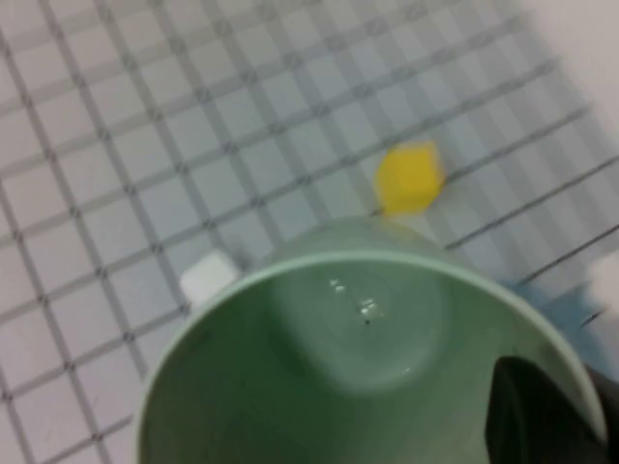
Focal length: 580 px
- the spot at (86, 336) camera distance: 39.9 centimeters
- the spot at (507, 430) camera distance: 10.1 centimeters
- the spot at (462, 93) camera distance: 51.4 centimeters
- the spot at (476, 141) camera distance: 49.9 centimeters
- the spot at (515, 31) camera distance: 54.4 centimeters
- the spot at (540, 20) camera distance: 53.5 centimeters
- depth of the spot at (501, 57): 53.2 centimeters
